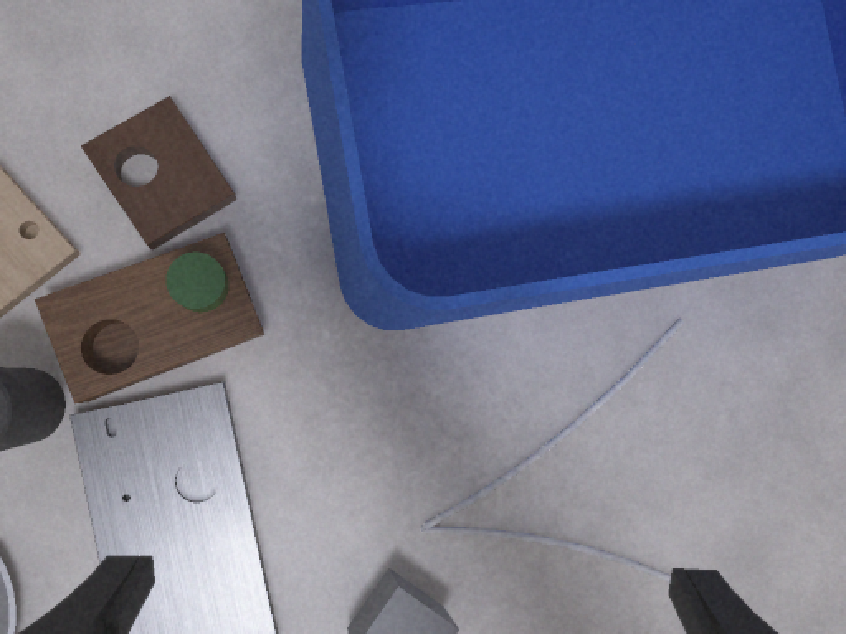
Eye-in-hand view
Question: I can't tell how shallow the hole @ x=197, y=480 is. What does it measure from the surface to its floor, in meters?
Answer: 0.004 m

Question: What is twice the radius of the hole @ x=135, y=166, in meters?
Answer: 0.024 m

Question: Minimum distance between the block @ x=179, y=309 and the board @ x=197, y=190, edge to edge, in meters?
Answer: 0.010 m

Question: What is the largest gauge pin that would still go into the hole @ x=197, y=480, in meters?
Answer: 0.024 m

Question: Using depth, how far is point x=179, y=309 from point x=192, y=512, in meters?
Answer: 0.114 m

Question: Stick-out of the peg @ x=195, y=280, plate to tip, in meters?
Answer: 0.024 m

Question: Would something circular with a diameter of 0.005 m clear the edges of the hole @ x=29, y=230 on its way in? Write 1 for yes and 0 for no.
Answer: 1

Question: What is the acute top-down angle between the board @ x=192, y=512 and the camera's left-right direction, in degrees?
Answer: 77°

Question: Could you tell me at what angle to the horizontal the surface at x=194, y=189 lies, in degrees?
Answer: 0°

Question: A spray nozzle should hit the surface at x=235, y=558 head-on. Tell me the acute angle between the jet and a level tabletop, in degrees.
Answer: 90°

